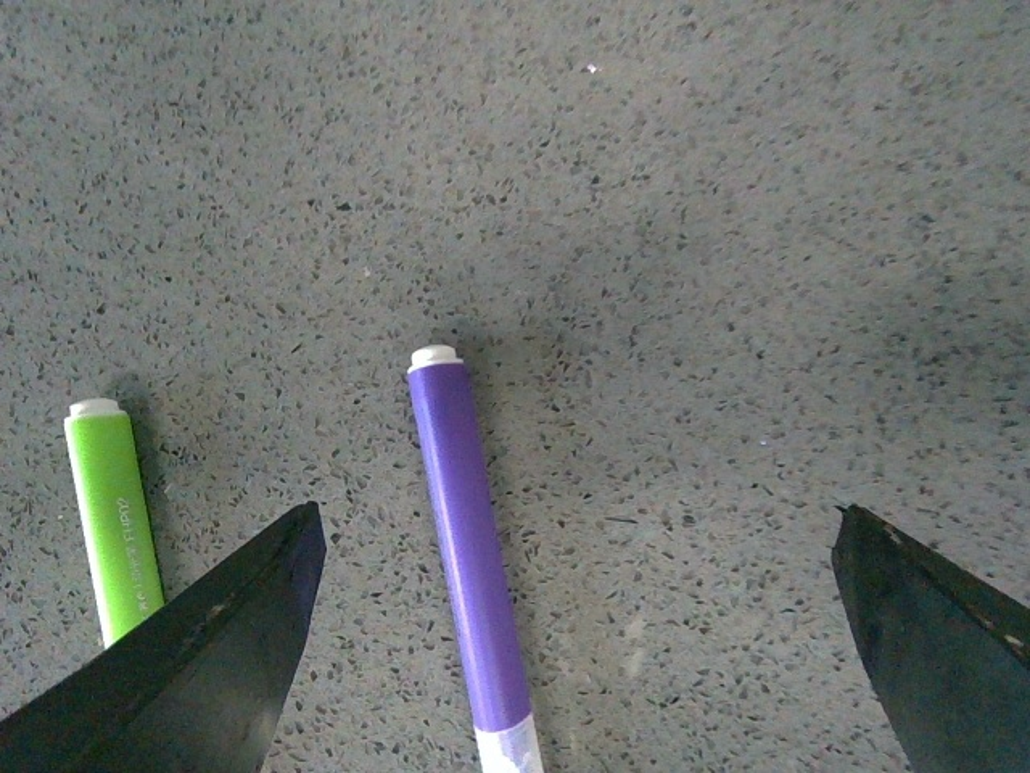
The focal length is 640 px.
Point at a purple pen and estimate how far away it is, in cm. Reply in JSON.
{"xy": [438, 377], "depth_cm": 16.5}
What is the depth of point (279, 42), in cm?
19.3
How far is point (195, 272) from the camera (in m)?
0.188
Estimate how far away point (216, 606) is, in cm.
7.3
